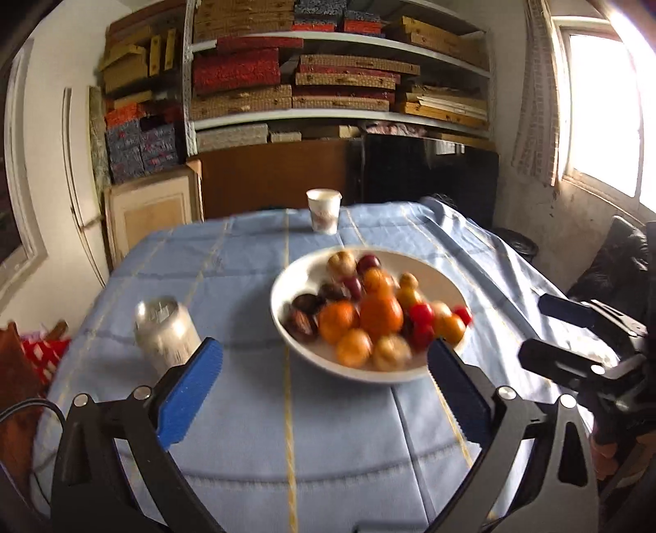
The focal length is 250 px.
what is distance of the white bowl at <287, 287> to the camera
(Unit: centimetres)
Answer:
33.8
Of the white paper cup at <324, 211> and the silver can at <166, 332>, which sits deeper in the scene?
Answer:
white paper cup
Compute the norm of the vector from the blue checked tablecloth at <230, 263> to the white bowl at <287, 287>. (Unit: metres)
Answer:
0.173
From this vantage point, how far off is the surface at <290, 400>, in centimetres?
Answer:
22.7
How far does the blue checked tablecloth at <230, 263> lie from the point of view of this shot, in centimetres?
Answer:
44.9
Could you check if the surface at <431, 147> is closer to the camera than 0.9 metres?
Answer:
no
